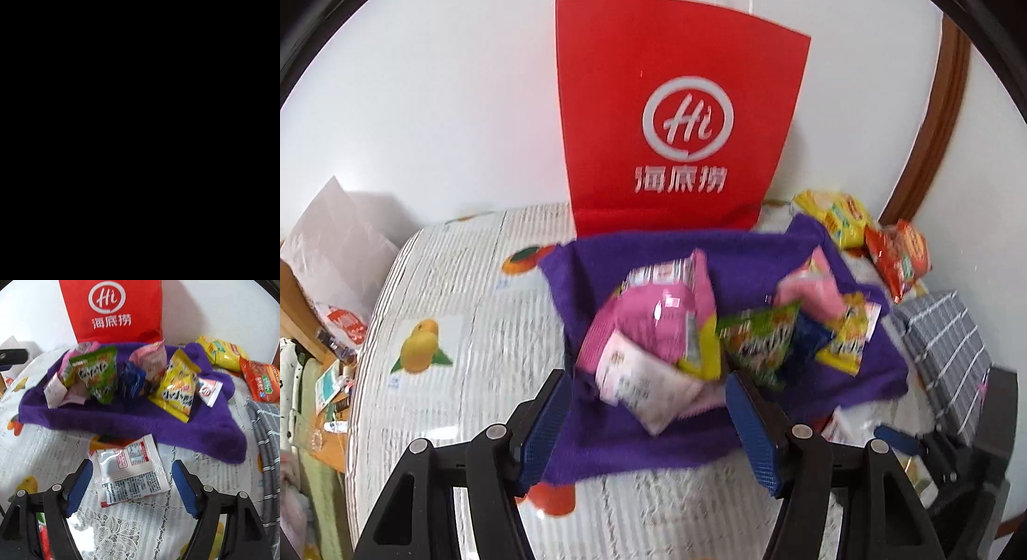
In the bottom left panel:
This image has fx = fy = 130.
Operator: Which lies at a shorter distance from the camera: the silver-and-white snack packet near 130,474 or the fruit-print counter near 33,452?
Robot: silver-and-white snack packet
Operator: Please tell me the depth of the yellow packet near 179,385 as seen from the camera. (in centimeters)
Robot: 15.6
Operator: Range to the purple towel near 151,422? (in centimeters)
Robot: 13.8
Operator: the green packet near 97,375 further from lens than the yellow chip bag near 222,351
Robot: nope
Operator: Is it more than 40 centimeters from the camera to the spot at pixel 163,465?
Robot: nope
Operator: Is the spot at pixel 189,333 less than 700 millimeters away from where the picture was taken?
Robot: yep
